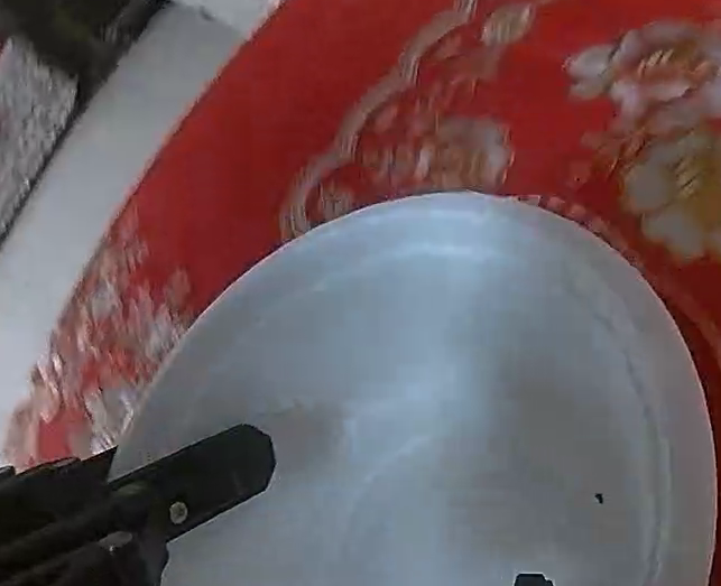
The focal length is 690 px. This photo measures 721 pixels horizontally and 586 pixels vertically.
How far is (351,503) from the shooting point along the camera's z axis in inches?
7.14

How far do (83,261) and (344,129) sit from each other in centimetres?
220.1

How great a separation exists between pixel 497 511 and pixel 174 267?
267 millimetres

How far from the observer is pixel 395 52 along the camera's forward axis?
1.117 feet

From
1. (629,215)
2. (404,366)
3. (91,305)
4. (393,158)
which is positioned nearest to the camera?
(404,366)

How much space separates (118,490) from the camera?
0.148m

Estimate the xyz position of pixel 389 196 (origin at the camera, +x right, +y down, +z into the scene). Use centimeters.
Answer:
(1.1, -4.0, 29.1)

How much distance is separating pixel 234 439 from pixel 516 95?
18.2 cm

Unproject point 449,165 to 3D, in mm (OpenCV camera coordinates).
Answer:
(34, -52, 278)

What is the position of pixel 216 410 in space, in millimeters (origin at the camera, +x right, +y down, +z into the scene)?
(-41, 30, 187)

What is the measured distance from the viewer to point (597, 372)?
0.455 feet

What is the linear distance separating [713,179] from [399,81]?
0.168 meters

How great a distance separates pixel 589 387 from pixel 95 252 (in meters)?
0.399

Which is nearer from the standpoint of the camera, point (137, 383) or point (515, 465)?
point (515, 465)

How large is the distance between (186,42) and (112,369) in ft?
8.321

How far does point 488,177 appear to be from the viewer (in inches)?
10.33

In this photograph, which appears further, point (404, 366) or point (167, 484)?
point (404, 366)

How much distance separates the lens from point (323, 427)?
18.7cm

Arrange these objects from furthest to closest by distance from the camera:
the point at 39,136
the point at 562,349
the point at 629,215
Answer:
the point at 39,136 > the point at 629,215 > the point at 562,349

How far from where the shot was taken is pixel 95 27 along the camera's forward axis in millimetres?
2948

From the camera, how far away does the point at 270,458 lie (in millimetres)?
180

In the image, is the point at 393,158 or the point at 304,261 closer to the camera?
the point at 304,261

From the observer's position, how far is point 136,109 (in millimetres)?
2609
